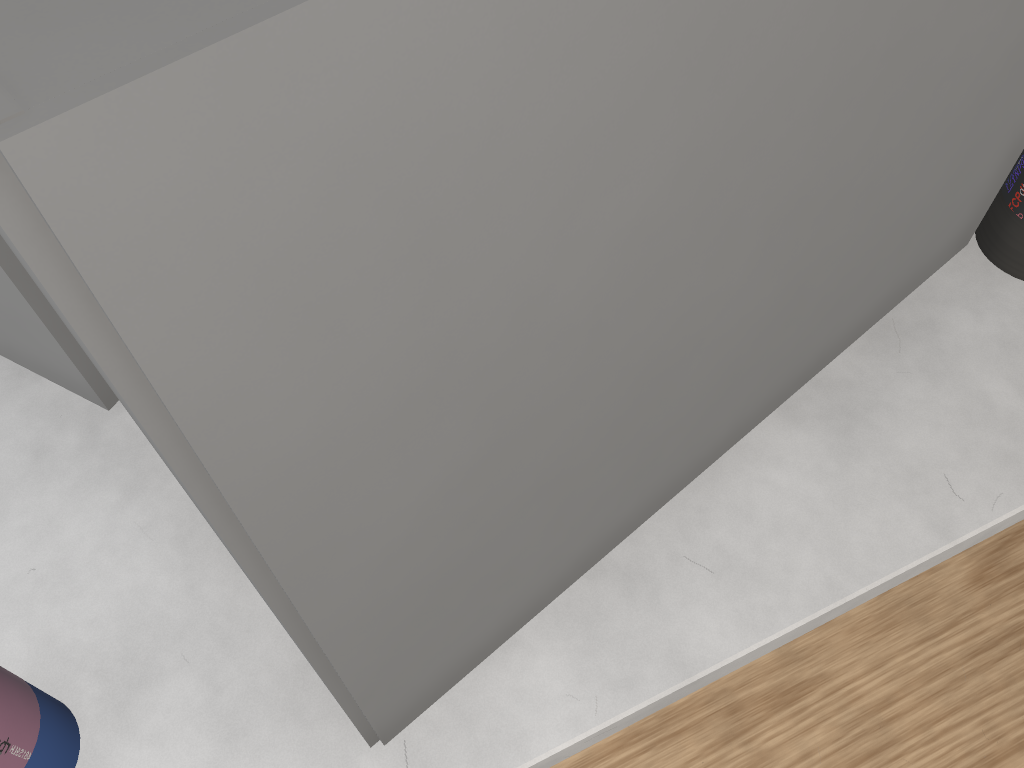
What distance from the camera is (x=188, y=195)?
0.137 meters

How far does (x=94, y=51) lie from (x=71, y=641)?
391 mm

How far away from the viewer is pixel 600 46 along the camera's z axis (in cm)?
18.3

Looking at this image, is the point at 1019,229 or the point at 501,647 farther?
the point at 1019,229

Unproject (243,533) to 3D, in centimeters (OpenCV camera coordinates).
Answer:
(-6.7, 3.7, 21.6)

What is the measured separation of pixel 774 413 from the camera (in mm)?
500

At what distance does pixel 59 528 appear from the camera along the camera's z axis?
1.536ft

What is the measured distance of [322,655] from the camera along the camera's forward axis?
0.971 ft

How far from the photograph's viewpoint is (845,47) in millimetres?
262

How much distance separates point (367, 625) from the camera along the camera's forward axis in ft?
0.974

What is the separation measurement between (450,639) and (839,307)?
10.33 inches

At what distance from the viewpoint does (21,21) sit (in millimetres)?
128

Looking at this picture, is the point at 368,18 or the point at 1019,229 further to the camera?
the point at 1019,229

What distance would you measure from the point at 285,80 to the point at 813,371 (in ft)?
1.403

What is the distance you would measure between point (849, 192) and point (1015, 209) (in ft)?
0.831

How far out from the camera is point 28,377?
527 mm

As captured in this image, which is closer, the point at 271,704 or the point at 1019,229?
the point at 271,704

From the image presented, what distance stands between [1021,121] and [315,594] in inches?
17.34

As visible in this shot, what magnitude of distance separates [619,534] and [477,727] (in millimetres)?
117

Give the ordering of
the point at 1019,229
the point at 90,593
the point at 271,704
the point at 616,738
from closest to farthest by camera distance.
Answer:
the point at 271,704 < the point at 90,593 < the point at 1019,229 < the point at 616,738

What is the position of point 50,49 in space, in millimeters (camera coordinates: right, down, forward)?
(-66, -48, 124)

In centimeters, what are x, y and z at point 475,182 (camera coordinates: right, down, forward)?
(-0.8, -4.3, 18.4)

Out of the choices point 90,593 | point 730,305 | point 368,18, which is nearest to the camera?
point 368,18
